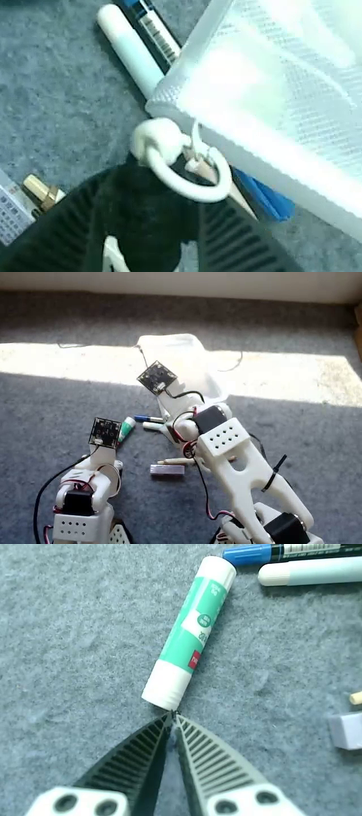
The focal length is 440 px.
Is the black-and-white pen seen at [141, 222] out past 25 centimetres from the camera? Return a boolean.
false
How long would a straight line from the black-and-white pen seen at [141, 222] to the pouch seen at [338, 40] be in centimeters?
13.8 centimetres
What's the 3D distance the spot at [116, 85] to the spot at [349, 110] in centimeters?
10.8 centimetres
Looking at this photo, is the spot at [132, 51] or the spot at [104, 201] farther from where the picture was taken?
the spot at [132, 51]
Okay, the pouch seen at [338, 40] versus the spot at [89, 188]: which one's closer to the camera?
the spot at [89, 188]
Depth reading at the spot at [60, 3] in centimeters?
18.5 centimetres
How far is the spot at [116, 135] away from the spot at [104, 201] in centimeters?
8.5 centimetres
What's the camera depth reading for the spot at [349, 110] in centimeters?
20.4 centimetres
